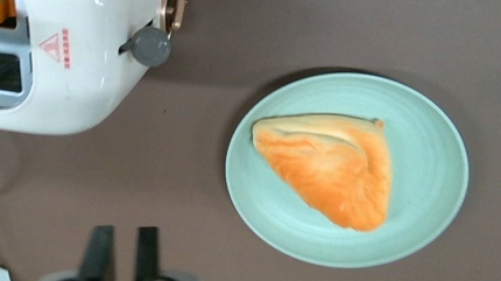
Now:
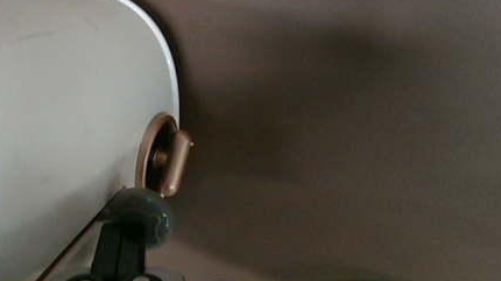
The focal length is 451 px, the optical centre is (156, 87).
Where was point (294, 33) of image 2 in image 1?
out of view
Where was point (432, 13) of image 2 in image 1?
out of view
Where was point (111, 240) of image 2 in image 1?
on the gripper
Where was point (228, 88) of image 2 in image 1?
out of view
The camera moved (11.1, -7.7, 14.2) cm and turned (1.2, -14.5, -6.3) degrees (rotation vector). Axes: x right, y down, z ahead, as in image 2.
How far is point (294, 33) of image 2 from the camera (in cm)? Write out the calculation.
In image 1: out of view, so can't triangulate
Depth ~ 19.1 cm
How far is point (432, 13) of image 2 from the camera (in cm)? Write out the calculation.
In image 1: out of view, so can't triangulate
Depth ~ 16.3 cm
